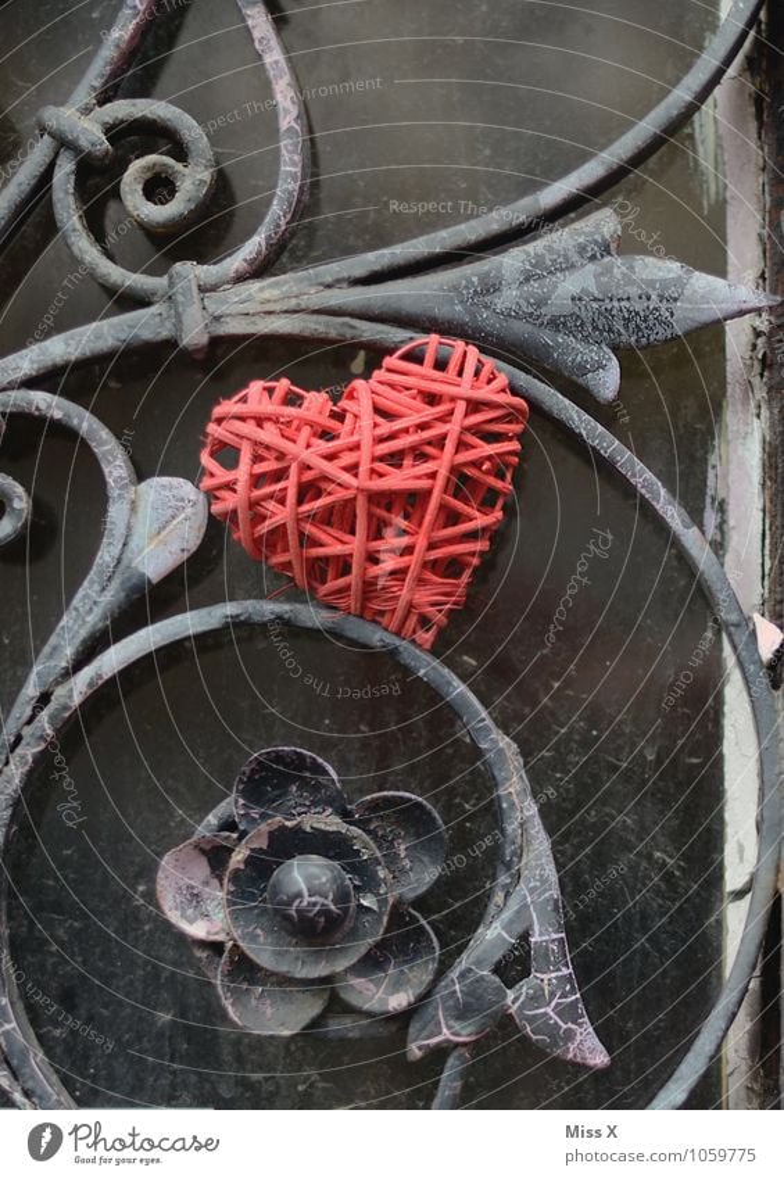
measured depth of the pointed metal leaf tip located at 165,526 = 61.4 centimetres
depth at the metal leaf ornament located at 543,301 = 61.1 centimetres
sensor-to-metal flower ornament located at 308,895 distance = 58.3 centimetres
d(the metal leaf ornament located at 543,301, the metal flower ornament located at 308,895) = 20.2 centimetres
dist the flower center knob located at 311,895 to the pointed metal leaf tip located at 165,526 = 12.8 centimetres
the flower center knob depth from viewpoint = 58.3 centimetres
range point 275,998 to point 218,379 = 20.2 centimetres
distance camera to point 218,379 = 63.1 centimetres
